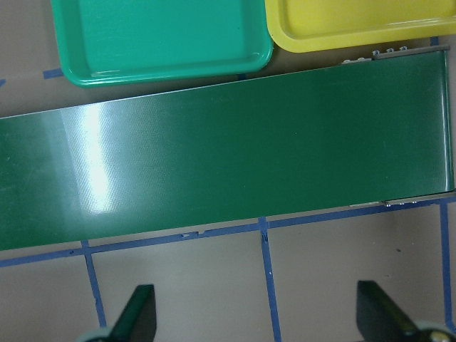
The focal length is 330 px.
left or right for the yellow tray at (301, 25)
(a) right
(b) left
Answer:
(a) right
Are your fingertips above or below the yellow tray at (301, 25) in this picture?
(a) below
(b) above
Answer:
(a) below
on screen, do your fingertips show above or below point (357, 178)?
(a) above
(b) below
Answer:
(b) below
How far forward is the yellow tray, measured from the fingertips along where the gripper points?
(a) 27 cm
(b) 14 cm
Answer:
(a) 27 cm
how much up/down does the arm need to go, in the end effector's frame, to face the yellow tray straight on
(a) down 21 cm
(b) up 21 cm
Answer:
(b) up 21 cm
